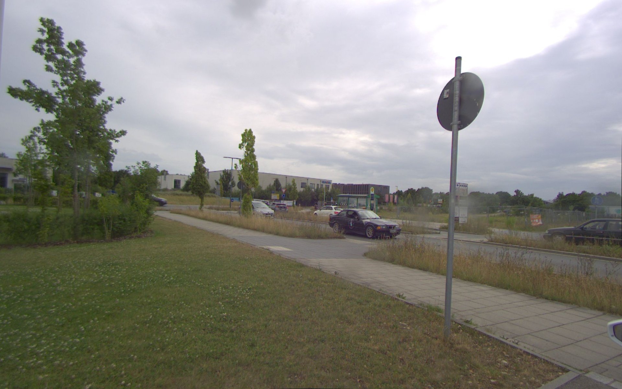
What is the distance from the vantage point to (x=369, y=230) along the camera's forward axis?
15.6m

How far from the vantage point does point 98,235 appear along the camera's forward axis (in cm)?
1007

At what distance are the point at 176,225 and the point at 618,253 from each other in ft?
55.3

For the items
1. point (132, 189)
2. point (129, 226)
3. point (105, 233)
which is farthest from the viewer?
point (132, 189)

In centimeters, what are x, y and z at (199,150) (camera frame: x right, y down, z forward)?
(-1099, -432, 3068)

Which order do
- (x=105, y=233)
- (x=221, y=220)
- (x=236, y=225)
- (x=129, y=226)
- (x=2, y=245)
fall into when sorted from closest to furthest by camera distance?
(x=2, y=245)
(x=105, y=233)
(x=129, y=226)
(x=236, y=225)
(x=221, y=220)

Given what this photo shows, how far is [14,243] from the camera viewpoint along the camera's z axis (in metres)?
7.81

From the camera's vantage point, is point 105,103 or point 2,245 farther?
point 105,103

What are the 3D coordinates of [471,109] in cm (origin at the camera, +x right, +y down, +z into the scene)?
(161, -85, 325)

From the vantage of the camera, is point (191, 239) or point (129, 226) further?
point (129, 226)

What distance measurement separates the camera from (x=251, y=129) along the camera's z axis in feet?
69.6

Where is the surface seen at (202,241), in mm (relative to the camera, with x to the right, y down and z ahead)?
(-3233, 1256, 9334)

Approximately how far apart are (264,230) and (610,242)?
13612 millimetres

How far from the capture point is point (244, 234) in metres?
12.7

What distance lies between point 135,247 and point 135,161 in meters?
6.16

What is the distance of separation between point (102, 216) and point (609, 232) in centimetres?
1931

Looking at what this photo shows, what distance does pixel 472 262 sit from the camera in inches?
299

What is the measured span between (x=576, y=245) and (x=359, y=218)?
8.65m

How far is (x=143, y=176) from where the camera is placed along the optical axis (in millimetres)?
12787

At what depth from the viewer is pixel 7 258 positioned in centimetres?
627

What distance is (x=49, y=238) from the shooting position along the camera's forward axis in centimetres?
871

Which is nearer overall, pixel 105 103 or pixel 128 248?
pixel 128 248

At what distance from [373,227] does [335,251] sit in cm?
615
